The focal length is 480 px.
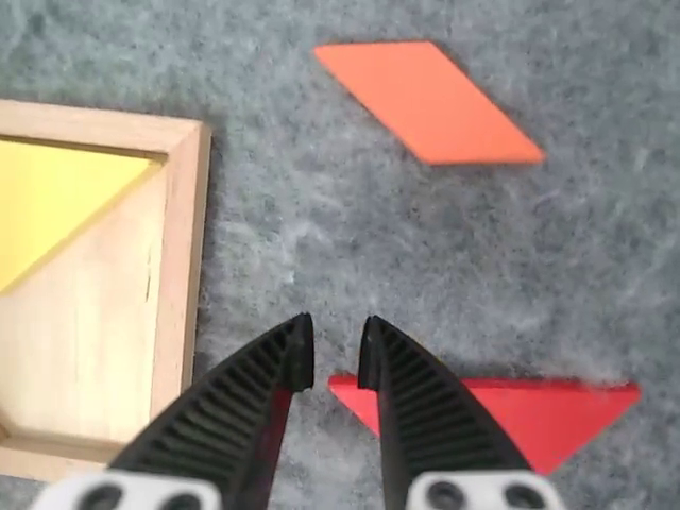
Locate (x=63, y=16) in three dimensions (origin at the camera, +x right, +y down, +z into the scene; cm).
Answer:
(-8.8, -7.5, 15.6)

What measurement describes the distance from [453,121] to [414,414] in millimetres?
88

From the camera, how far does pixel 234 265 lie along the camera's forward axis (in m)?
0.158

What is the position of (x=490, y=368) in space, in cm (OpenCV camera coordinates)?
(5.0, 3.8, 15.6)

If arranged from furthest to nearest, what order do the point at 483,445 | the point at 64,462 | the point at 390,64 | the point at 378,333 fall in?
1. the point at 64,462
2. the point at 390,64
3. the point at 378,333
4. the point at 483,445

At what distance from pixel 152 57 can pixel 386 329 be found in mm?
114

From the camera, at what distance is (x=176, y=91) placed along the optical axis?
156 mm

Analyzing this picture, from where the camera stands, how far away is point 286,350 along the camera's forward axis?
0.363ft

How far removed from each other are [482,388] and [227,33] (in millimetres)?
137

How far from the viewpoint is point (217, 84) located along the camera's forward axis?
0.508 feet

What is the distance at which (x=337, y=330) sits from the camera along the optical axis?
0.157m

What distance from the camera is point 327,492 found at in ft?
0.527

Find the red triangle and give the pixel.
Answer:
[499, 408]

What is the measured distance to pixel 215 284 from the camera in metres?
0.159

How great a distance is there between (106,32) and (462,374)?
159mm

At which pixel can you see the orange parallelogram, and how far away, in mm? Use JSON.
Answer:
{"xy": [425, 101], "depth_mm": 142}

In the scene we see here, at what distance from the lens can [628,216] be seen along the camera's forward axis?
0.485 feet

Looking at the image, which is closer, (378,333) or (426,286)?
(378,333)

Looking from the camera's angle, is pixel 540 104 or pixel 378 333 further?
pixel 540 104
